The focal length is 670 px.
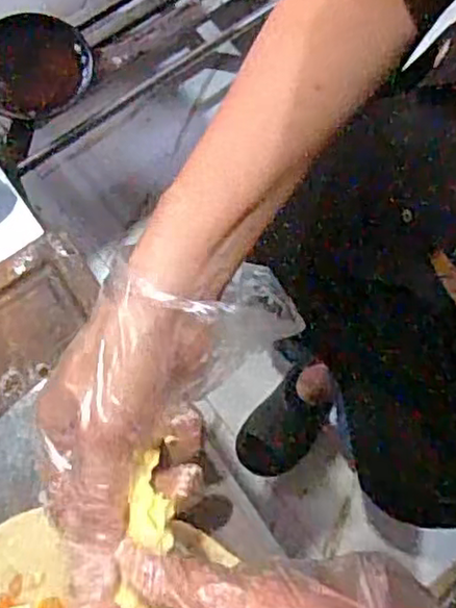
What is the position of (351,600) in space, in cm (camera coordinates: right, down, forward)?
(4.1, 9.9, 27.6)

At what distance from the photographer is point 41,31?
42.25 inches

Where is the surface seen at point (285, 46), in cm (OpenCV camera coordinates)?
(3.1, -13.3, 33.1)

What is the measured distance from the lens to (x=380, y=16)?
1.070 ft

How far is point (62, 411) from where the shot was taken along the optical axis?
30.8 cm

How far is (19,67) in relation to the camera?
1063mm

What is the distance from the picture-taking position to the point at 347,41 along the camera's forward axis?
330 millimetres

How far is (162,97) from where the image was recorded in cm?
133.9

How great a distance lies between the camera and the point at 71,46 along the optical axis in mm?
1099

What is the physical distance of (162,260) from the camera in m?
0.306

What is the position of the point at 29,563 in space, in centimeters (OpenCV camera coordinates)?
(-10.9, 13.4, 39.2)

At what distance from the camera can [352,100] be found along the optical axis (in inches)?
13.26
